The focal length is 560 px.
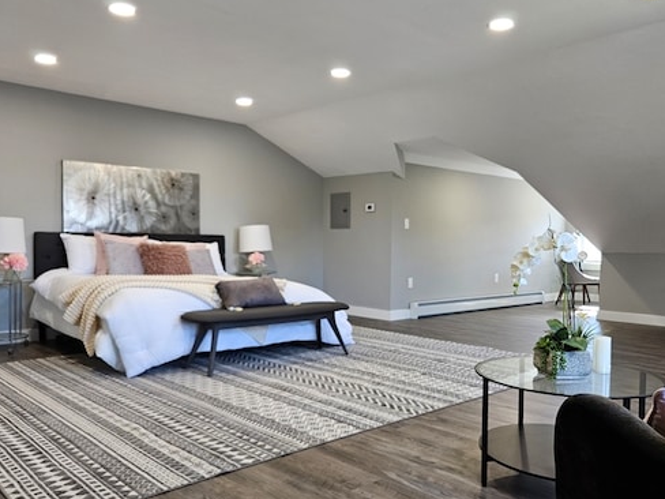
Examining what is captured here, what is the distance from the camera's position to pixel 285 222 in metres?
7.29

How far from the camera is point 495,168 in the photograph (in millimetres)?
7860

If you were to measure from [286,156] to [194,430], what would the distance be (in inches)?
197

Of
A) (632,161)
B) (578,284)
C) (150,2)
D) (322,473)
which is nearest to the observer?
(322,473)

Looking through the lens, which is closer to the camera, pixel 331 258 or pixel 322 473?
pixel 322 473

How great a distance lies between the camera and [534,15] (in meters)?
3.43

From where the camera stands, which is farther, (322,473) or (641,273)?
(641,273)

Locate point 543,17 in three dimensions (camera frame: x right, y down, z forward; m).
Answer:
(1.30, -1.43, 3.45)

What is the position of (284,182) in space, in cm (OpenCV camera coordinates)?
(-63, -87, 729)

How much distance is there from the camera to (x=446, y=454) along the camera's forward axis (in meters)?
2.53

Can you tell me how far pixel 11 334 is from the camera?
15.9 feet

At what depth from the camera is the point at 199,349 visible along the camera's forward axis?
4223mm

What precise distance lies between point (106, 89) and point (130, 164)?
86 centimetres

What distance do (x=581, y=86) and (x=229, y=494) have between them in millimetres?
3848

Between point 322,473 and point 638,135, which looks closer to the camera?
point 322,473

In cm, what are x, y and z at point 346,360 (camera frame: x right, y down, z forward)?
(12, 90, 446)

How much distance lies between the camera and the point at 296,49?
13.7 feet

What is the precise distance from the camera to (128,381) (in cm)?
381

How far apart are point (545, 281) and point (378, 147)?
422 centimetres

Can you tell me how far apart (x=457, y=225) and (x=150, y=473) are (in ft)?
19.6

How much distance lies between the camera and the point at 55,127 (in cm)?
546

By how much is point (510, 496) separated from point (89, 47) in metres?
4.05

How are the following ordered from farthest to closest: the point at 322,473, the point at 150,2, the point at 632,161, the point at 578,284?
the point at 578,284 → the point at 632,161 → the point at 150,2 → the point at 322,473
